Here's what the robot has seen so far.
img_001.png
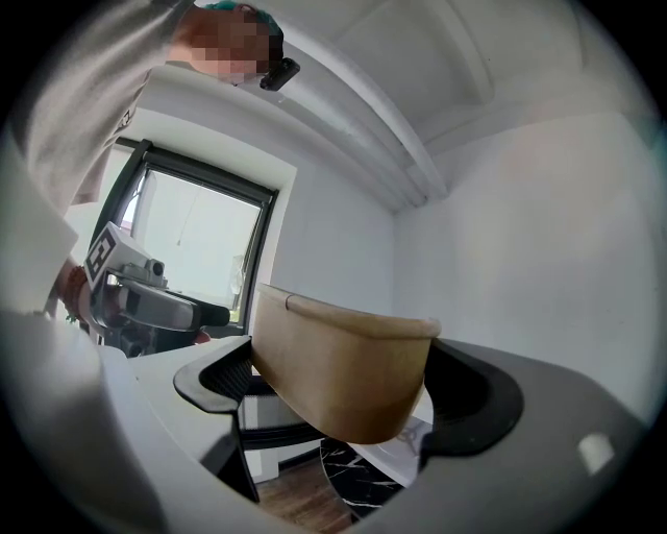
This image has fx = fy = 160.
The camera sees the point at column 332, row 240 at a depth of 909 mm.
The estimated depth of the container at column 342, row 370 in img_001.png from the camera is 50 mm.
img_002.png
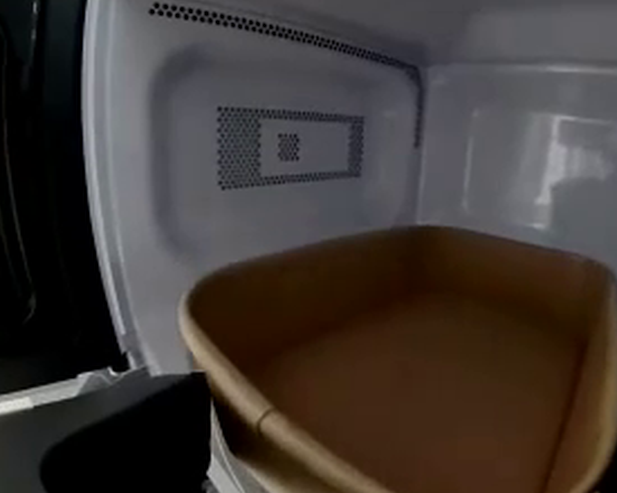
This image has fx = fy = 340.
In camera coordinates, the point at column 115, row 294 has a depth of 191 mm.
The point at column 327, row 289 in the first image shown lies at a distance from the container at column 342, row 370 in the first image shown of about 803 mm.
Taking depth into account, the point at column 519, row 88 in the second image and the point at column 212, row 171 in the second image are 253 mm apart.
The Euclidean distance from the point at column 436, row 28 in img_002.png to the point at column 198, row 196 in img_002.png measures 206 mm.
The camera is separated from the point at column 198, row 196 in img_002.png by 216 mm.
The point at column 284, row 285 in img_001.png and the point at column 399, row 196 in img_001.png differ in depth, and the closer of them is the point at column 284, row 285 in img_001.png.
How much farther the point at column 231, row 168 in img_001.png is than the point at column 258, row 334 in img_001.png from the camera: 657 mm.
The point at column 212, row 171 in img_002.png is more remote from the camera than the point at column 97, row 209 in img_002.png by 47 mm.
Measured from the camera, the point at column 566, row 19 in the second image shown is 140 mm away.
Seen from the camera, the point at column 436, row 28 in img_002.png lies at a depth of 207 mm.
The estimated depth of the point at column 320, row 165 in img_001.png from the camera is 898 mm.
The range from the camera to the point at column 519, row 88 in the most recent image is 230 mm.
